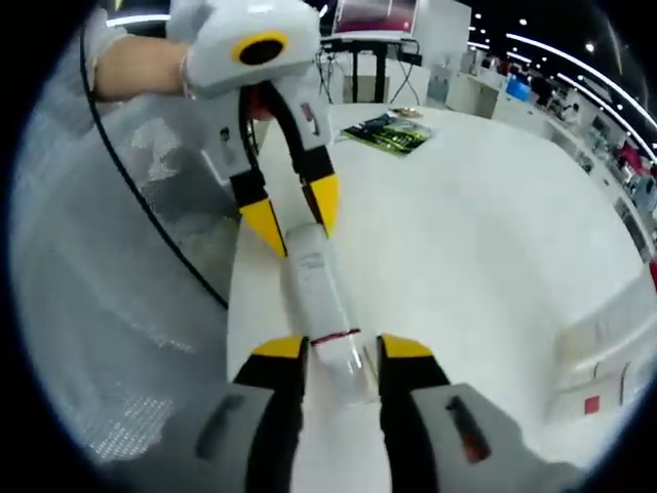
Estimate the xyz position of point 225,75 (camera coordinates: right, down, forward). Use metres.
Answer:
(-0.063, -0.092, 0.079)

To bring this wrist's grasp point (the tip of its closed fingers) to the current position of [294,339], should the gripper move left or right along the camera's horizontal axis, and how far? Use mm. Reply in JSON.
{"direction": "left", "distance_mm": 34}

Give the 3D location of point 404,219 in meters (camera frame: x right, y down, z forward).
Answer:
(0.060, -0.021, 0.194)

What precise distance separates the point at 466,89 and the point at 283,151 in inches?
144.31

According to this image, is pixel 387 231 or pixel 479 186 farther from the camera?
pixel 479 186

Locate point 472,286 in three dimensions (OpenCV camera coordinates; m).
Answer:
(0.107, 0.036, 0.148)

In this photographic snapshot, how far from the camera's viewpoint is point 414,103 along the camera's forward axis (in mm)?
1650

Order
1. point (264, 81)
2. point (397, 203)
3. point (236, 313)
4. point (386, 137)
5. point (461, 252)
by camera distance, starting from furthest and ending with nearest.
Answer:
point (386, 137) > point (397, 203) > point (461, 252) > point (236, 313) > point (264, 81)

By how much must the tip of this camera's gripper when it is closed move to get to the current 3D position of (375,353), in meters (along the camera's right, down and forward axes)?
(0.011, 0.016, -0.006)

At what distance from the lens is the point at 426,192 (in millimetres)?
219

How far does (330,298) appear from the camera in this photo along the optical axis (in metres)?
0.12

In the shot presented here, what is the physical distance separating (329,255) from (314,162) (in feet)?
0.21

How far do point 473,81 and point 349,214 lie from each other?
375.0cm

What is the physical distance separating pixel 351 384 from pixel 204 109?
0.19 meters

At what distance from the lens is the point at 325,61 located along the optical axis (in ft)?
4.09

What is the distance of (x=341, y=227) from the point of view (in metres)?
0.19

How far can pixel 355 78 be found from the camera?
1252 millimetres

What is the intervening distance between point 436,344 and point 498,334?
57mm

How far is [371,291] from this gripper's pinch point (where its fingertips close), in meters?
0.03

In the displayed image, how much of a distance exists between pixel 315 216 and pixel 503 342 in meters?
0.18

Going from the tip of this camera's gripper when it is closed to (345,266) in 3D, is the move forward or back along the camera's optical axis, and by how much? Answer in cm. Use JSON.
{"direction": "forward", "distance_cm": 3.5}

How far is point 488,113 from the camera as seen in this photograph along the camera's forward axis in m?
2.49

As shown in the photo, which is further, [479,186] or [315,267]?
[479,186]

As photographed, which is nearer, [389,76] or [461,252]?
[461,252]

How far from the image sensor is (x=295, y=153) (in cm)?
14.3

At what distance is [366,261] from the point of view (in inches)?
6.53

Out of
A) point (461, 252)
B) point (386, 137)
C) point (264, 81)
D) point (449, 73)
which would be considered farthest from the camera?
point (449, 73)
